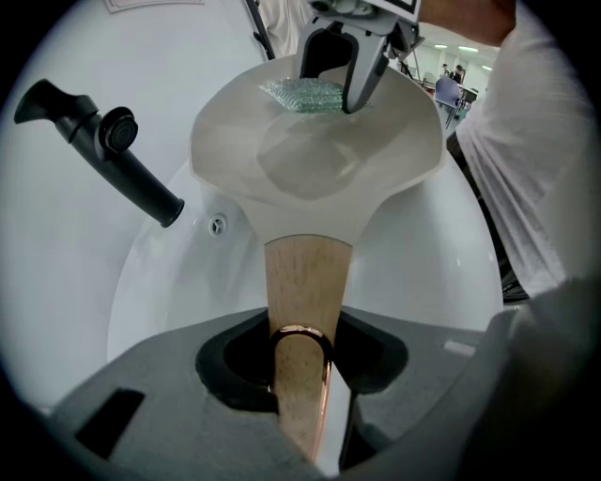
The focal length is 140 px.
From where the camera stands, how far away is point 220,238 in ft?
0.52

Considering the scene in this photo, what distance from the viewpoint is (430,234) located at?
0.13m

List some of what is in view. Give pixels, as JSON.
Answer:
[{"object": "scrubber", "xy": [301, 92]}]

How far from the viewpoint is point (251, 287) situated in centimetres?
16.4

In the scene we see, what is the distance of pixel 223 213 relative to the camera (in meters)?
0.16

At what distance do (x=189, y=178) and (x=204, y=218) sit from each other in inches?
3.39

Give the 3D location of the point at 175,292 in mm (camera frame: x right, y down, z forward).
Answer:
(-134, 58, 118)

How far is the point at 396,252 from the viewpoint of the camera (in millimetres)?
139

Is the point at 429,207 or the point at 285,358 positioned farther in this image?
the point at 429,207

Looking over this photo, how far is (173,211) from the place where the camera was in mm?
139

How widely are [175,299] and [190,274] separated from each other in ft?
0.10

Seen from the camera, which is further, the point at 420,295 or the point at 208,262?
the point at 208,262

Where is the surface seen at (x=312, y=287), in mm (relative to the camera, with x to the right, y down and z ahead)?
(7, 28, 78)

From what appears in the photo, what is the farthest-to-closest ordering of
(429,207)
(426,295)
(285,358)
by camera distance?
(429,207)
(426,295)
(285,358)

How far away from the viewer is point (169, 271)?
12.4 cm

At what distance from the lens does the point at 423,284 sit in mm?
115

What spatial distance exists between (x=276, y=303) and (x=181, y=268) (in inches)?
5.07

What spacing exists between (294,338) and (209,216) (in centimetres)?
15.7
